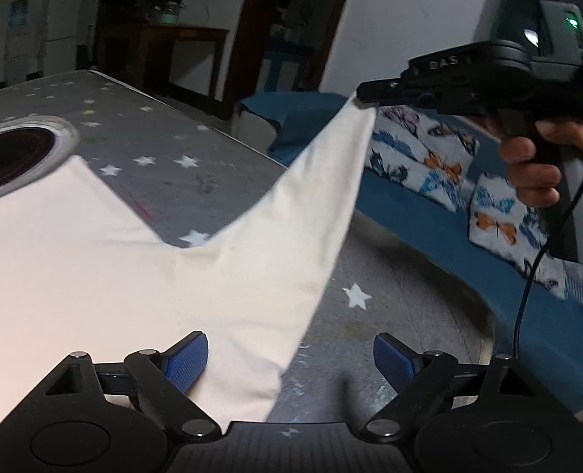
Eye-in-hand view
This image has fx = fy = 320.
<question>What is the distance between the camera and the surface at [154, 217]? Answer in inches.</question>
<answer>10.4 in, roughly.</answer>
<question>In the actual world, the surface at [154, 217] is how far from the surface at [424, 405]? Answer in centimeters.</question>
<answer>Best guess: 25.8 cm.</answer>
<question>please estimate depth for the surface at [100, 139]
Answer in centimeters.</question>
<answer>It's roughly 36.8 cm from the lens.</answer>
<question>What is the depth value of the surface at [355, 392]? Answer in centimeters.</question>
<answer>It's about 17.8 cm away.</answer>
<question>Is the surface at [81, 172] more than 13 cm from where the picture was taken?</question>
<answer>Yes.</answer>
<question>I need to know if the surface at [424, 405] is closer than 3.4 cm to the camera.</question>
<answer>No.</answer>
